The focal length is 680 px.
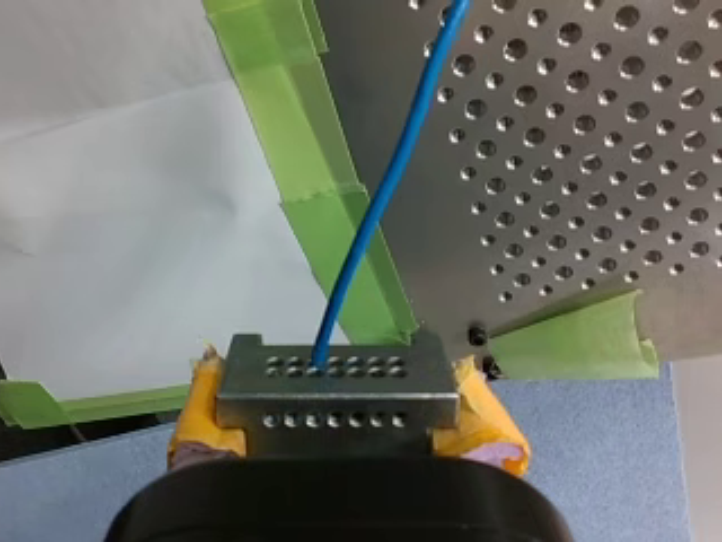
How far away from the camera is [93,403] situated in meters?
0.488

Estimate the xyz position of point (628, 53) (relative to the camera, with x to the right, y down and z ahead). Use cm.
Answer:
(10.2, -8.3, 27.0)

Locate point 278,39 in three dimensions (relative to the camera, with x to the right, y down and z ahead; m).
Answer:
(-0.034, -0.094, 0.280)

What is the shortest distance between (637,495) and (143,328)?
0.359 m

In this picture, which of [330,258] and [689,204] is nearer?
[689,204]

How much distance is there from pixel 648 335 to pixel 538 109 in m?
0.153

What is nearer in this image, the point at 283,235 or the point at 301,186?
the point at 301,186

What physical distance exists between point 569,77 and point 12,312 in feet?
1.215

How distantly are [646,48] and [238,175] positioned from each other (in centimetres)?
18.2

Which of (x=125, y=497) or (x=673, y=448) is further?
(x=125, y=497)

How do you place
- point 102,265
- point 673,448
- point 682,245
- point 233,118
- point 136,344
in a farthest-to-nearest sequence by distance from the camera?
point 673,448 → point 136,344 → point 102,265 → point 682,245 → point 233,118

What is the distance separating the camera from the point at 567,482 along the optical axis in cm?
48.5

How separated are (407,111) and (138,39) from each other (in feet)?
0.390

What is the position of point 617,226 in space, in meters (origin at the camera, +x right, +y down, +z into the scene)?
(0.119, -0.020, 0.325)

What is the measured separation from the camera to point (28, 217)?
37.9cm

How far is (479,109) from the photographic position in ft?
0.966

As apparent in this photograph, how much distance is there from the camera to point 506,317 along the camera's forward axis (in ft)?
1.223

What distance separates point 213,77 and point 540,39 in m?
0.136

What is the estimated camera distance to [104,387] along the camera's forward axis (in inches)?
18.65

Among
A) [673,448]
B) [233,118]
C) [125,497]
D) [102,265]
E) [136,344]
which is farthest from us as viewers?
[125,497]

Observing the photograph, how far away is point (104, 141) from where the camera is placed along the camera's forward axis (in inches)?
12.99

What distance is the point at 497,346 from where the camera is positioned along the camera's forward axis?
15.14 inches

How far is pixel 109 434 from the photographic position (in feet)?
1.678
